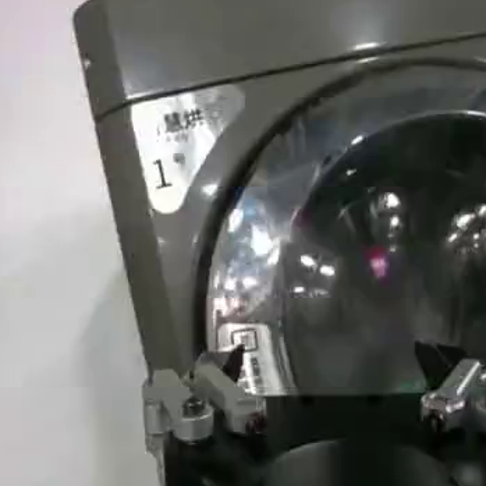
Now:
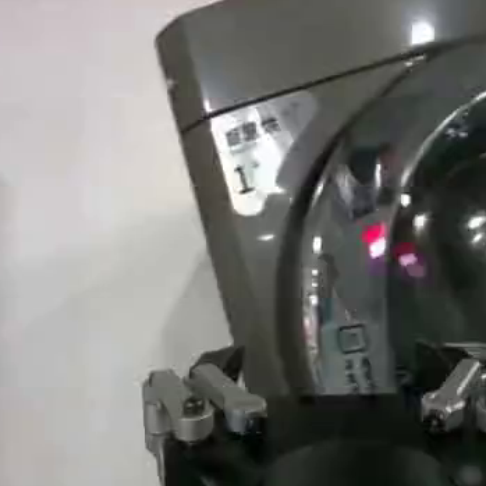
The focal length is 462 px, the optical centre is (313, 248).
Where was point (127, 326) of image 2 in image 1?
[37, 330]
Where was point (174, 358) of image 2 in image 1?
[89, 366]
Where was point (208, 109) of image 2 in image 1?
[128, 95]
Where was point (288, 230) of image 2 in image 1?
[207, 231]
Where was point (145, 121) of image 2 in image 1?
[72, 112]
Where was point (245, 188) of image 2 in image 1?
[164, 183]
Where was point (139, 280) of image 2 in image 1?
[55, 281]
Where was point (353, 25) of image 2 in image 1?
[287, 24]
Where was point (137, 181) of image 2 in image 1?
[58, 175]
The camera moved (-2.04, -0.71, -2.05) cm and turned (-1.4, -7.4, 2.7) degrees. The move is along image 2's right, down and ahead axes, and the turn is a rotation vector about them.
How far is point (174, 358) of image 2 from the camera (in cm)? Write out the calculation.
Same point in image 1: (89, 366)
Lens distortion: small
Corrected for the turn = (89, 366) rotated by (1.4, 7.4, -2.7) degrees = (165, 357)
Disparity in x = 165 - 174 = -9 px, too small to triangulate
Depth ~ 116.8 cm
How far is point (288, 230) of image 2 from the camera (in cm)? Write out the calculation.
Same point in image 1: (207, 231)
Lens distortion: small
Corrected for the turn = (207, 231) rotated by (1.4, 7.4, -2.7) degrees = (267, 224)
Disparity in x = 267 - 288 = -21 px
Pixels from centre = 267 - 313 = -46 px
Depth = (focal length * move right - pixels from centre * move ahead) / disparity = (462 * (-2.04) - (-46) * (-2.05)) / (-21) = (-942.48 - 94.3) / (-21) = -1036.78 / (-21) = 49.4 cm
